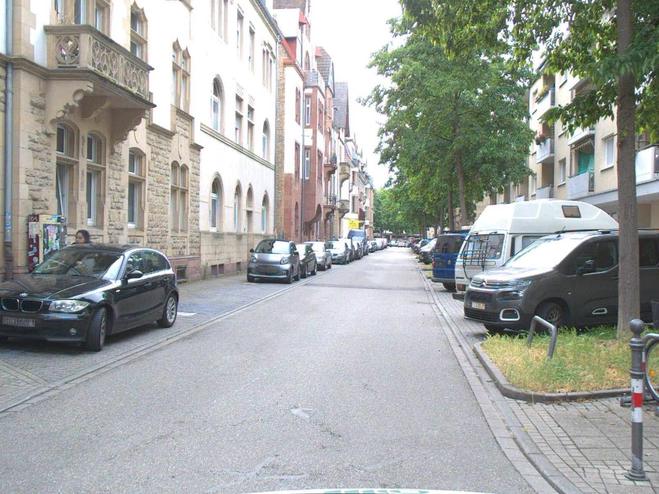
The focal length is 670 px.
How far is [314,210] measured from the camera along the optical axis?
47064mm

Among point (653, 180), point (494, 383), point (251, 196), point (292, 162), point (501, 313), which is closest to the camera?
point (494, 383)

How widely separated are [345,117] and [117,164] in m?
59.4

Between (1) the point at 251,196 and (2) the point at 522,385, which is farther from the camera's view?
(1) the point at 251,196

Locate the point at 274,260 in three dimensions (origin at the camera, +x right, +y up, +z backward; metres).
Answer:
(-2.02, -0.48, -24.28)

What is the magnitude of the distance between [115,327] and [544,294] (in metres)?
6.90

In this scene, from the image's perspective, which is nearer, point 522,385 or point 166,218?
point 522,385

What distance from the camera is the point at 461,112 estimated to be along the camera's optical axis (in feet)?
123

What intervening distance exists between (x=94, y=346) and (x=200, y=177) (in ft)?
48.8

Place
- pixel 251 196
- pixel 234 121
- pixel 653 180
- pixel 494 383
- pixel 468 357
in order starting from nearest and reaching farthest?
pixel 494 383, pixel 468 357, pixel 653 180, pixel 234 121, pixel 251 196

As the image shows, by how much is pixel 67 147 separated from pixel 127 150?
8.27 feet

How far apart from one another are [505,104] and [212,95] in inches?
523

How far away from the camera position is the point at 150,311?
11137 mm

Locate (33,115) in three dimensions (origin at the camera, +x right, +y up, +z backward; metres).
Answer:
(-5.60, 2.37, -12.65)

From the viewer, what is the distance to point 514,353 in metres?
8.64

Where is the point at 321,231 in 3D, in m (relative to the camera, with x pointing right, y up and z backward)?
(-0.73, 1.27, -58.38)

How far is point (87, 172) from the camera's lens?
1514 centimetres

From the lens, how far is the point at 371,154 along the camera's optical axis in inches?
1190

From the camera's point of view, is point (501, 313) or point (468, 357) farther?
point (501, 313)

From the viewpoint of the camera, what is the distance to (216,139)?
84.4 feet

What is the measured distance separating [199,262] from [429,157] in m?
13.4

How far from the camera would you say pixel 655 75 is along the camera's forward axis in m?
9.45

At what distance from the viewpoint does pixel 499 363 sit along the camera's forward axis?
8361 millimetres
